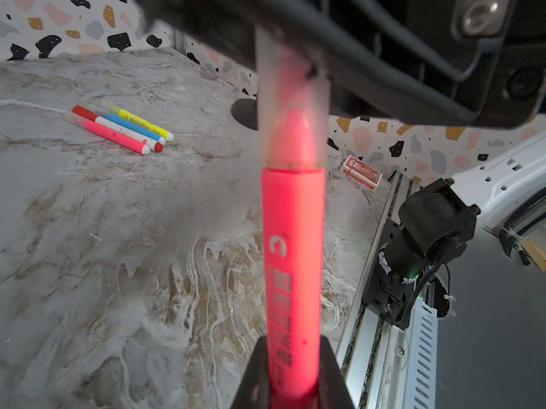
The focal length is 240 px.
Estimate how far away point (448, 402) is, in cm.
30.2
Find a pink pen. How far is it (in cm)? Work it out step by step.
Position in the image: (289, 287)
Endpoints: (263, 223), (323, 222)
Span in pixels = √((323 − 263)² + (223 − 222)²) = 60 px
Actual span ≈ 1.3 cm
Distance from the camera = focal length × actual span ÷ span in pixels = 240 × 1.3 ÷ 60 = 5.2 cm
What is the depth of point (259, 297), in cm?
30.6
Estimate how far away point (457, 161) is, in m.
0.59
